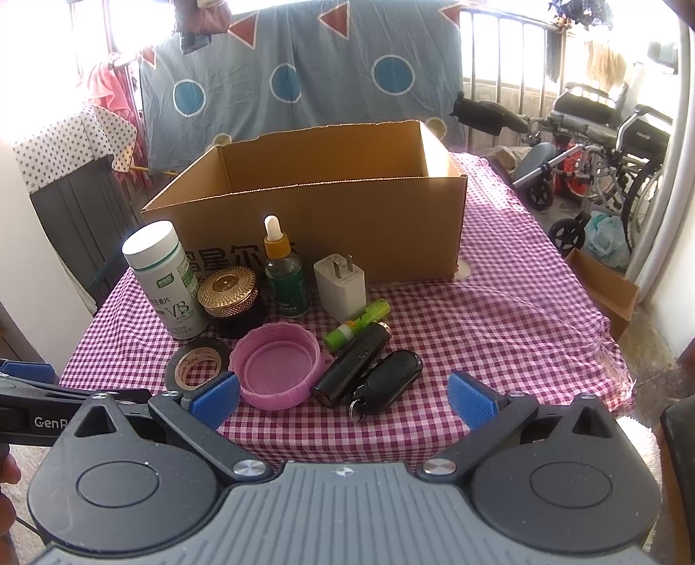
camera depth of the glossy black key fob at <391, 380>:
21 cm
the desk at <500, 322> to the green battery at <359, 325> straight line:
12 cm
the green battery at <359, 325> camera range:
25 cm
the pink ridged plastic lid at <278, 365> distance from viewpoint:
24 cm
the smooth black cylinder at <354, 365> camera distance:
22 cm
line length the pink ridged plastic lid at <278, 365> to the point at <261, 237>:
11 cm
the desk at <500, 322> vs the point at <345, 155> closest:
the desk at <500, 322>
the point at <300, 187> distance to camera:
24 cm
